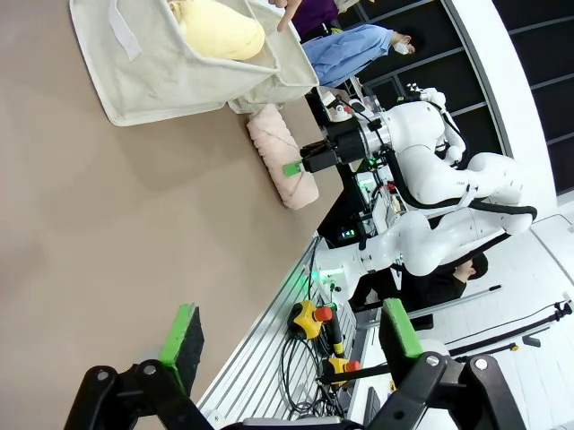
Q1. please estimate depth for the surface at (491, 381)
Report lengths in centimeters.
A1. 7.8 centimetres

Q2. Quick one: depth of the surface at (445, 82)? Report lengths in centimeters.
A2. 365.1 centimetres

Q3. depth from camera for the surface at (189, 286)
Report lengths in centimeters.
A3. 37.5 centimetres

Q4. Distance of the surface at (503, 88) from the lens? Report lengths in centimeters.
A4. 317.0 centimetres

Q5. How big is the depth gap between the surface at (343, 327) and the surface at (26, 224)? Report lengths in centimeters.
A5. 87.8 centimetres

